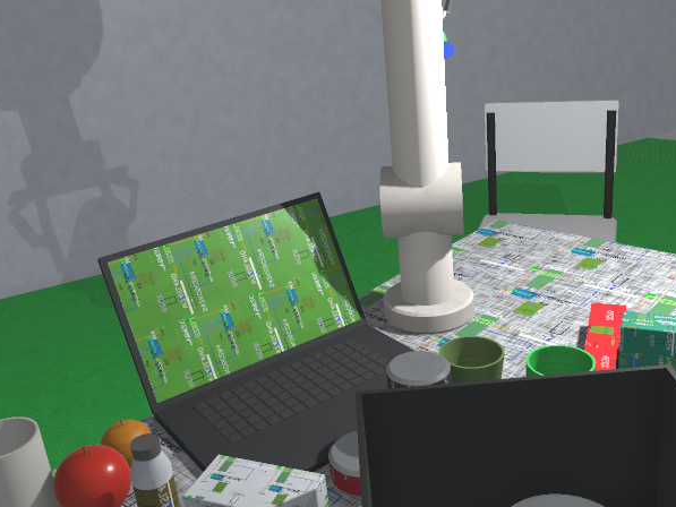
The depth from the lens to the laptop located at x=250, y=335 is 44.2 inches.
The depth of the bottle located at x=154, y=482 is 31.7 inches.
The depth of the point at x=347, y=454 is 34.6 inches.
